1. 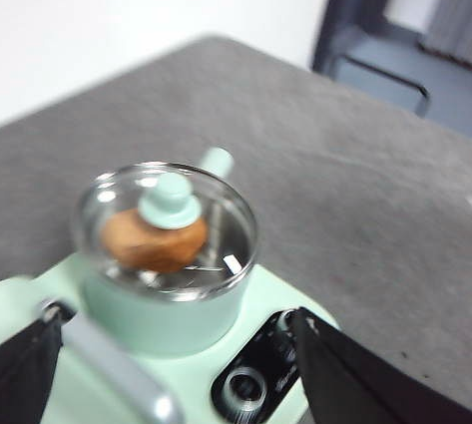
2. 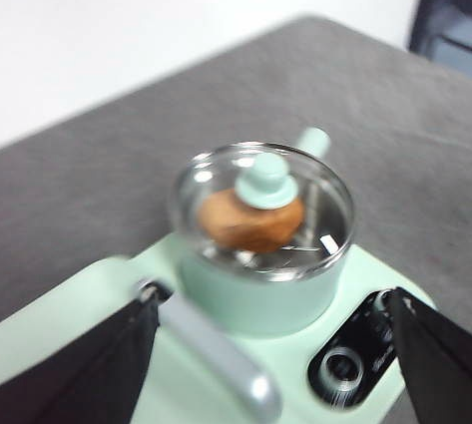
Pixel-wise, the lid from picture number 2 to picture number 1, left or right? Left.
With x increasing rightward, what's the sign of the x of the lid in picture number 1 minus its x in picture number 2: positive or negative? Negative.
